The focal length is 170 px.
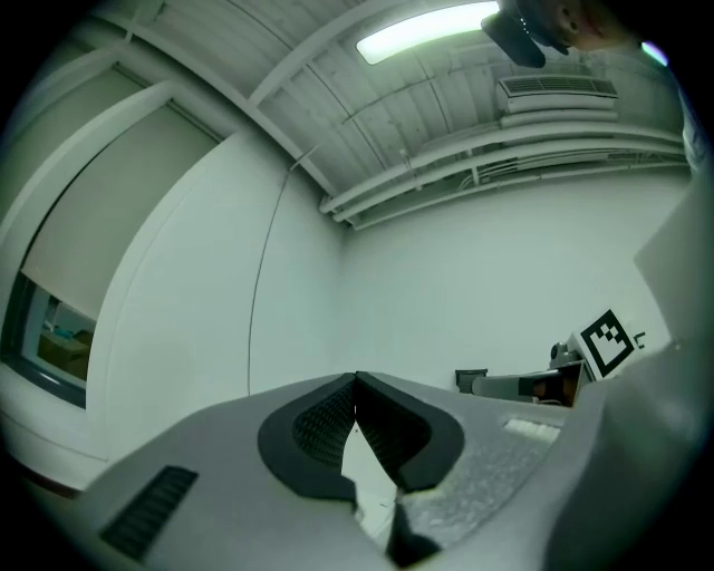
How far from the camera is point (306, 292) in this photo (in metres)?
1.37

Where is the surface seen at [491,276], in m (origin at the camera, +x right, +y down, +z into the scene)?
(0.920, -0.066, 0.969)

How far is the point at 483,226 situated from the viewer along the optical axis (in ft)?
3.69

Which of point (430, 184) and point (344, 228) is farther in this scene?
point (344, 228)

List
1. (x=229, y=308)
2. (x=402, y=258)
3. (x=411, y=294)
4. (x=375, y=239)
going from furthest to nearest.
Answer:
(x=375, y=239) → (x=402, y=258) → (x=411, y=294) → (x=229, y=308)

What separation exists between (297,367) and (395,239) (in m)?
1.42

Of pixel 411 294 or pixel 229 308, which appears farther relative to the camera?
pixel 411 294

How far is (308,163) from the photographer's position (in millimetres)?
1390

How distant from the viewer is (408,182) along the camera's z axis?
4.390ft

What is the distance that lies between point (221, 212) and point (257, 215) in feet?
0.88

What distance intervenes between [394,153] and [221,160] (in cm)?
154.5

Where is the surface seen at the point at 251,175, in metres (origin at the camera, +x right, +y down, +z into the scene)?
(-0.833, -0.876, 1.071)

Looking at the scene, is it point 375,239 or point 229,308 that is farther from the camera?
point 375,239

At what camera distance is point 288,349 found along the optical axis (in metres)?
1.12

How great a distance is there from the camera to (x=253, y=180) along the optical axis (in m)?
1.08

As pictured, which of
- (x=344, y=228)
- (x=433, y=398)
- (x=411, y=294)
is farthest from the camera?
(x=344, y=228)

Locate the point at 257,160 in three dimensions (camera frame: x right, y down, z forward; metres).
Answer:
(-0.848, -1.076, 1.117)

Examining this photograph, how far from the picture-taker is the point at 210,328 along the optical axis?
729 mm

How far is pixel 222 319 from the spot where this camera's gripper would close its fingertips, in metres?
1.04

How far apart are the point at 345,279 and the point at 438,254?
93.0 cm

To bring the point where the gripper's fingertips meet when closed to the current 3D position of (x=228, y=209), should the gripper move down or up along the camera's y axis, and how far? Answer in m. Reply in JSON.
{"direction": "up", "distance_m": 0.563}

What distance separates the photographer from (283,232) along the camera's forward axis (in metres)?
1.28

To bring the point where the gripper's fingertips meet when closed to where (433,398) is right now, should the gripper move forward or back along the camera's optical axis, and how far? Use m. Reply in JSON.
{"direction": "back", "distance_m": 0.042}

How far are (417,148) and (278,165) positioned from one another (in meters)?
1.35

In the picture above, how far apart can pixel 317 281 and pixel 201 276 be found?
0.92 m

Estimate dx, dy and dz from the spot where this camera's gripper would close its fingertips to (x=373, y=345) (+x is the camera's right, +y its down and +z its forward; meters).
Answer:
(0.121, 0.409, 1.148)

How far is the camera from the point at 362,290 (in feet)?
5.10
